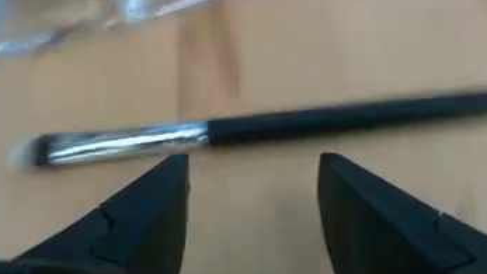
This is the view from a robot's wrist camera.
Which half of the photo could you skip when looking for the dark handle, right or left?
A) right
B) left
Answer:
B)
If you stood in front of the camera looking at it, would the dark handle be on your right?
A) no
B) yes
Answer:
A)
